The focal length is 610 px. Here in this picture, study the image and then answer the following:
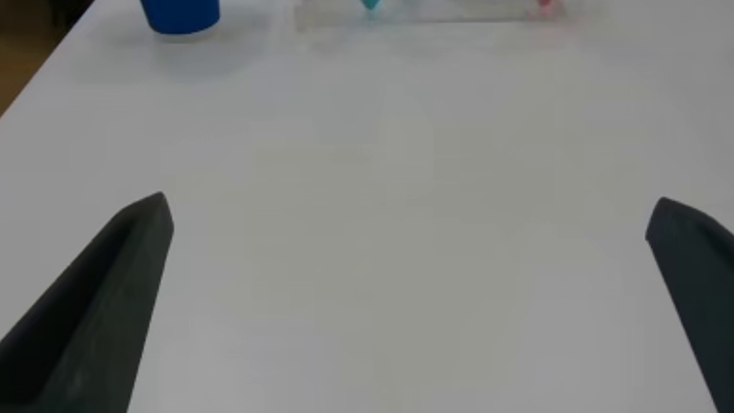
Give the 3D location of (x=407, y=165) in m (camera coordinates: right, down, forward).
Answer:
(0.024, -0.024, 0.373)

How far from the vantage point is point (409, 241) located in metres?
0.323

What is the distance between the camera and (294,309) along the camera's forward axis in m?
0.289

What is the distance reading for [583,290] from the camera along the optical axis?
295 mm

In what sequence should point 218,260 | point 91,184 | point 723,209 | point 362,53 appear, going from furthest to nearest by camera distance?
1. point 362,53
2. point 91,184
3. point 723,209
4. point 218,260

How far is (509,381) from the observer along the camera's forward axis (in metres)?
0.257

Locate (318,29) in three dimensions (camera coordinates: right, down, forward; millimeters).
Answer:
(-40, -147, 517)

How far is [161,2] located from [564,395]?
40.8cm

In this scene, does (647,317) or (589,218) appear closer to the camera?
(647,317)

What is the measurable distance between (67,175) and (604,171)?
32.4 cm

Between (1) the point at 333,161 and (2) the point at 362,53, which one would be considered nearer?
(1) the point at 333,161

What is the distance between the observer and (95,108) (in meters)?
0.428

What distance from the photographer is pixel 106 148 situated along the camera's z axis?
391mm

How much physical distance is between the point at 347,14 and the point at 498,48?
0.129 metres

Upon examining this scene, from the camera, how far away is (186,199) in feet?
1.153

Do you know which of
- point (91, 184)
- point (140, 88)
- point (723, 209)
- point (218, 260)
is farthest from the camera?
point (140, 88)

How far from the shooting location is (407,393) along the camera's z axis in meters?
0.254

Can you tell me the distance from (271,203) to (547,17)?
12.42 inches

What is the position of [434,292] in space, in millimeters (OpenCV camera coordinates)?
(32, 42, 295)

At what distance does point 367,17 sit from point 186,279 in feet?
1.005

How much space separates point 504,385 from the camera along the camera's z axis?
256 millimetres

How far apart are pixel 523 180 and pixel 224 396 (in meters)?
0.209

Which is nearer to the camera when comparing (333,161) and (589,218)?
(589,218)
